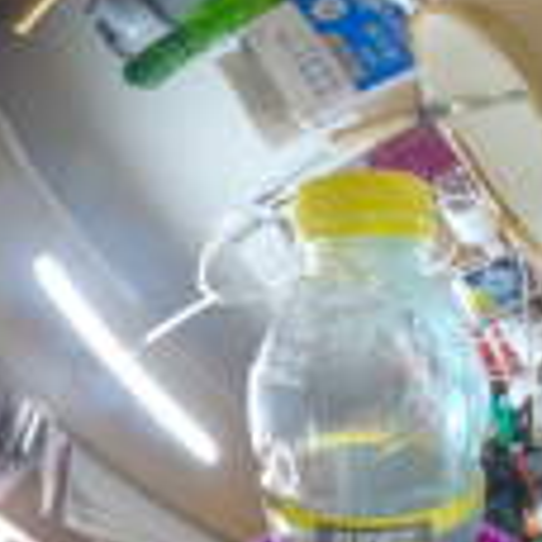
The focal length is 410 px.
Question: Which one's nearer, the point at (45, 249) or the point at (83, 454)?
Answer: The point at (83, 454).

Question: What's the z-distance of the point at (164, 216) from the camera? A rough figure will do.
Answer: 67 cm.

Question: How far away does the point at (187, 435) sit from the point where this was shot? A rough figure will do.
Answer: 45 cm.

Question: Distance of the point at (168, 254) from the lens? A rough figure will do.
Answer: 70 cm.

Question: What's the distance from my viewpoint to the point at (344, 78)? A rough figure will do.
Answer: 33 cm.

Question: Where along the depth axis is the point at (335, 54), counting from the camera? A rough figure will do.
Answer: 33 cm.

